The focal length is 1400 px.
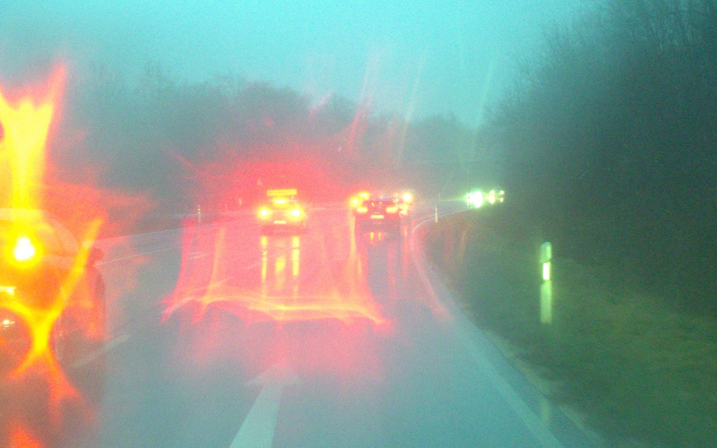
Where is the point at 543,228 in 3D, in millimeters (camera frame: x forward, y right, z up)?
(16251, 2145, -46)

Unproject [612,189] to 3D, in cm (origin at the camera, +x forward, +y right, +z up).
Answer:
(4046, 733, 100)

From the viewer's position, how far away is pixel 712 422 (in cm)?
926

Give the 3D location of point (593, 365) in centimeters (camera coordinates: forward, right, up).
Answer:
(1310, 220, -132)

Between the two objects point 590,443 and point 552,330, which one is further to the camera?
point 552,330

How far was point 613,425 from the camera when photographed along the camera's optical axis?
9.53 meters

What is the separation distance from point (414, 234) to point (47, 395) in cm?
4221

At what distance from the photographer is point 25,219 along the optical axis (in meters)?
11.8

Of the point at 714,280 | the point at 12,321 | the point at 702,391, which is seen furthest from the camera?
the point at 714,280

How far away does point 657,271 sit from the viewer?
2847cm

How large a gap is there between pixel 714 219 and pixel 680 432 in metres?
19.6

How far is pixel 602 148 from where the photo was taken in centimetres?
4167

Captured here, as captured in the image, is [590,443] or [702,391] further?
[702,391]

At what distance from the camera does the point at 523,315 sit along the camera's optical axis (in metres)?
16.3

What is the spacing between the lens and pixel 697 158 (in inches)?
1113

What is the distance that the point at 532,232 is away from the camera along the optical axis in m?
16.3

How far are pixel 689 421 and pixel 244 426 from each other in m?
2.99

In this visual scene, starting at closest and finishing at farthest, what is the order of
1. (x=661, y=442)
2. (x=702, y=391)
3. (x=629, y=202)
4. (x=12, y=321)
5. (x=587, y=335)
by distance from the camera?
(x=661, y=442) → (x=702, y=391) → (x=12, y=321) → (x=587, y=335) → (x=629, y=202)

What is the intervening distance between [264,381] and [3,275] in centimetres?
231

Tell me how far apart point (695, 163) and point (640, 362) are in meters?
16.0

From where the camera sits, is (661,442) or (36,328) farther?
(36,328)

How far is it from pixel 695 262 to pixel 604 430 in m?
19.1

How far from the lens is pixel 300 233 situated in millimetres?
58268
